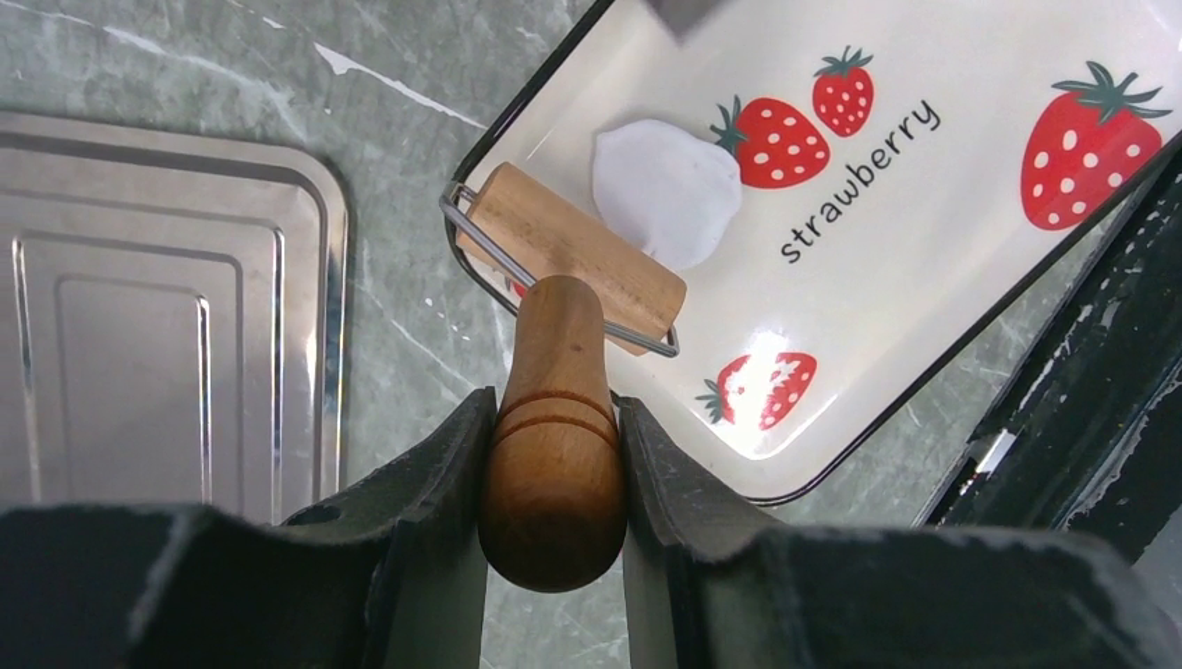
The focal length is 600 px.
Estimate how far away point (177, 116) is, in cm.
32.7
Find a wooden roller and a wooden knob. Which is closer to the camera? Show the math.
Wooden roller: at (555, 240), depth ≈ 23.6 cm
Wooden knob: at (552, 509), depth ≈ 7.9 cm
Depths: 7.9 < 23.6
Answer: wooden knob
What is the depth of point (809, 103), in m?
0.316
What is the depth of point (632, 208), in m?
0.328
